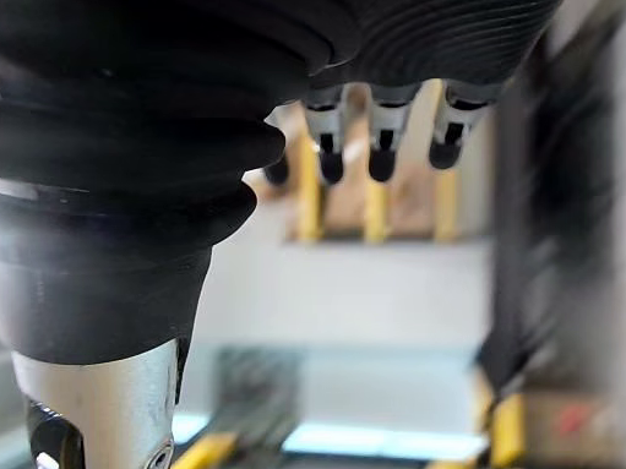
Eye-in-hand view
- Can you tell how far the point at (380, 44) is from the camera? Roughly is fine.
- The distance between the lens and the point at (380, 44) is 6 cm.
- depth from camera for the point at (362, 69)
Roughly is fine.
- The point at (362, 69) appears at a camera distance of 7 cm.
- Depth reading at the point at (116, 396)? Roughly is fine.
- From the lens, the point at (116, 396) is about 8 cm away.
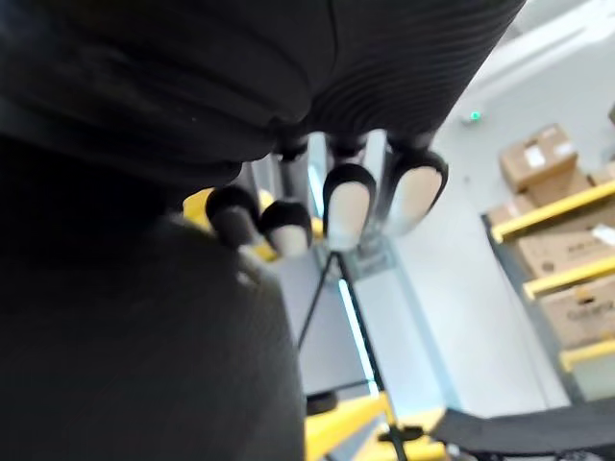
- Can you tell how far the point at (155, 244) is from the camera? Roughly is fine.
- The distance between the lens and the point at (155, 244) is 7 cm.
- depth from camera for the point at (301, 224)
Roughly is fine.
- The point at (301, 224) appears at a camera distance of 11 cm.
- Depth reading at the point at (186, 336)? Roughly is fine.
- From the lens, the point at (186, 336) is about 7 cm away.
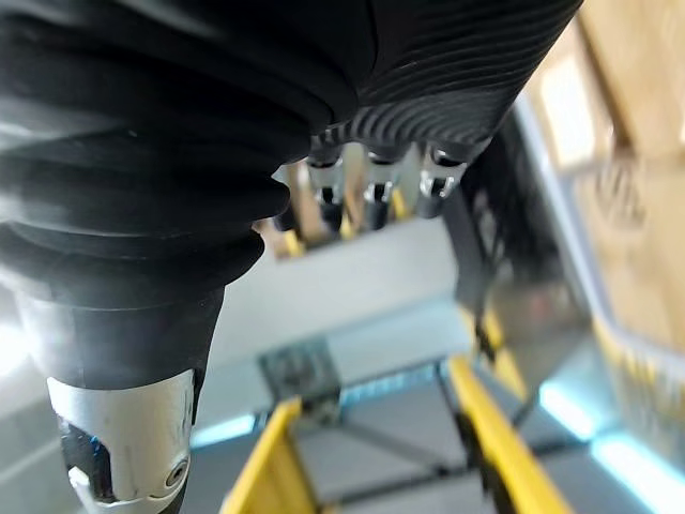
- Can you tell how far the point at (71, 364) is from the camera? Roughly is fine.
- The distance between the lens and the point at (71, 364) is 7 cm.
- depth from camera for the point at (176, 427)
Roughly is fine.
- The point at (176, 427) appears at a camera distance of 9 cm.
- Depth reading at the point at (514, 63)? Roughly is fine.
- From the lens, the point at (514, 63) is about 6 cm away.
